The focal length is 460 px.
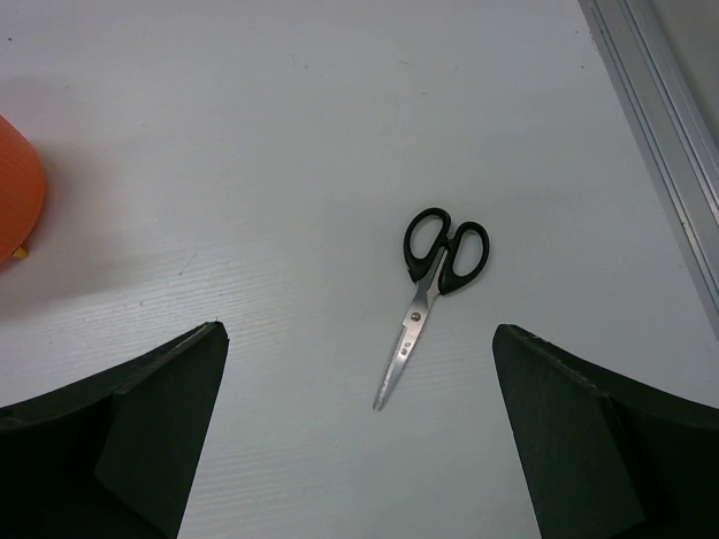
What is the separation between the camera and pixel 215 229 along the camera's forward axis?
0.356 metres

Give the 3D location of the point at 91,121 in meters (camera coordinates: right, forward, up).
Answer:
(-0.232, 0.387, 0.128)

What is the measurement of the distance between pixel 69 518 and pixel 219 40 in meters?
0.431

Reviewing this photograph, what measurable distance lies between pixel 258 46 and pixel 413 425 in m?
0.352

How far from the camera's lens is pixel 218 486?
0.981 feet

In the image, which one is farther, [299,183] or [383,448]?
[299,183]

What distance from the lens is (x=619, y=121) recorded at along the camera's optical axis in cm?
38.1

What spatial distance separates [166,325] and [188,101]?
0.198 metres

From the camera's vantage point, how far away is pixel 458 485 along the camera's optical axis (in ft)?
0.984

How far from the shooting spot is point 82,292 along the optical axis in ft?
1.115

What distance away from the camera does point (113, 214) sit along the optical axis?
360 millimetres

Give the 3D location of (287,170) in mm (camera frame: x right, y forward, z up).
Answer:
(-59, 372, 81)

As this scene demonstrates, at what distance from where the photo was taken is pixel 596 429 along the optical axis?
0.085 metres

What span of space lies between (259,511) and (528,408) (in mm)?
241

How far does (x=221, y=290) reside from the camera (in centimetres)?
34.1

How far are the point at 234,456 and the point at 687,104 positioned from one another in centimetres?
48.5

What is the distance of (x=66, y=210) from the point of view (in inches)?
14.20

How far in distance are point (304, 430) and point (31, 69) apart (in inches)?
15.77

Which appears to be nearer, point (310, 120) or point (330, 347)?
point (330, 347)

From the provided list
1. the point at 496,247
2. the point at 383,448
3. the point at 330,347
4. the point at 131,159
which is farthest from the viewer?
the point at 131,159

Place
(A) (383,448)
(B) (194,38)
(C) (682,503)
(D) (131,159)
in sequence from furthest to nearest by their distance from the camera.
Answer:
(B) (194,38) → (D) (131,159) → (A) (383,448) → (C) (682,503)

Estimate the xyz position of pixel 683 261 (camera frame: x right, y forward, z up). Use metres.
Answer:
(0.249, 0.345, 0.006)

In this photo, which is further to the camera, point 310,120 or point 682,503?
point 310,120
